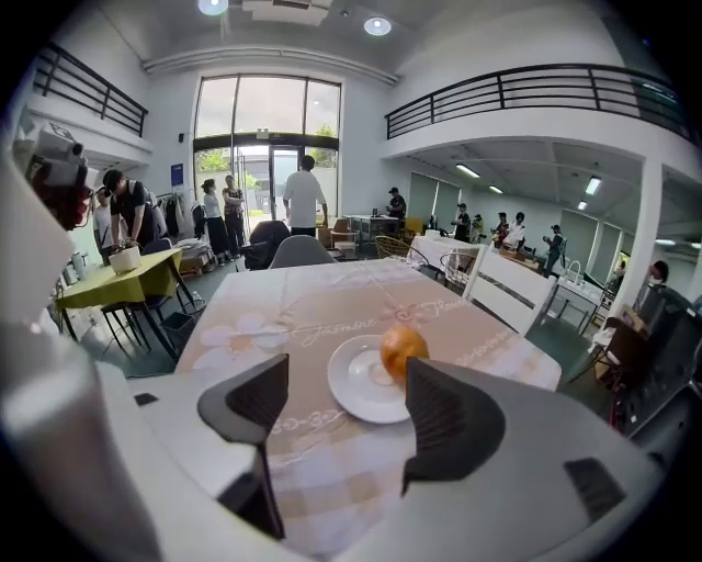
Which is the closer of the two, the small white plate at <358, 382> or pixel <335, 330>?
the small white plate at <358, 382>
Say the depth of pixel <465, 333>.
31 cm
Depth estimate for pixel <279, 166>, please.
336 cm
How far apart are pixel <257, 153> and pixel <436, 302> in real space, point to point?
465 cm
